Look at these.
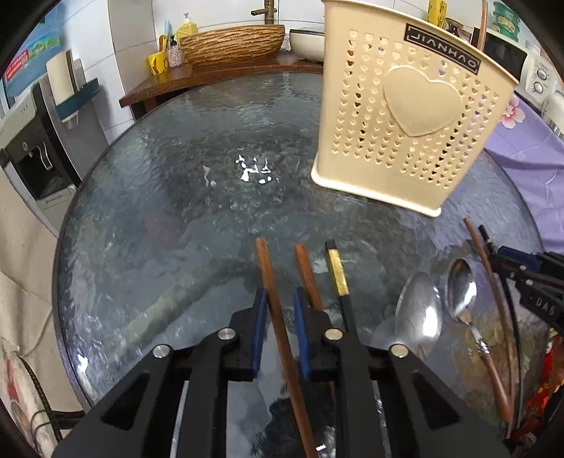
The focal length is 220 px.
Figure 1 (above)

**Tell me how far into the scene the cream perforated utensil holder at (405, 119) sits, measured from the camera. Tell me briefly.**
4.4 inches.

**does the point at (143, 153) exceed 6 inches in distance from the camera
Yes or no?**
Yes

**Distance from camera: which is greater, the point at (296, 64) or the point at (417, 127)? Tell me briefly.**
the point at (296, 64)

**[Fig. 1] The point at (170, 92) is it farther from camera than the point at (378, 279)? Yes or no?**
Yes

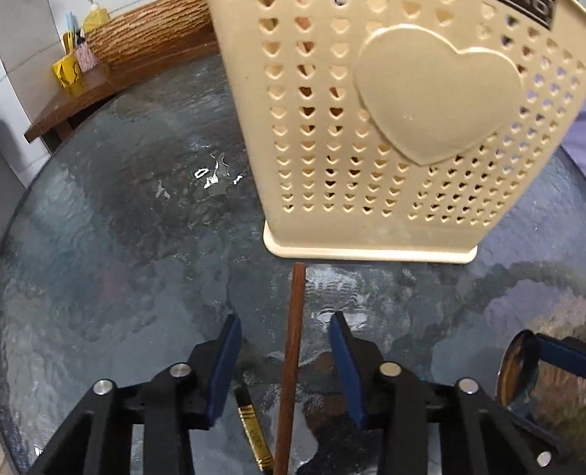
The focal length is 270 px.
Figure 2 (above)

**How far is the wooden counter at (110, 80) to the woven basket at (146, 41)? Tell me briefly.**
Estimated: 4.8 inches.

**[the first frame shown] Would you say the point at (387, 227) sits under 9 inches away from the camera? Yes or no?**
Yes

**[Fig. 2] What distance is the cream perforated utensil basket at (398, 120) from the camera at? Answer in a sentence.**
It's about 3.0 inches away.

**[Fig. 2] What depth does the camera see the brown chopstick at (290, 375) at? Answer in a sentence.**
I'd say 4.5 inches.

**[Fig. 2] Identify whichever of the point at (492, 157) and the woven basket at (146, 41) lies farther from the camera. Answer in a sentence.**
It would be the woven basket at (146, 41).

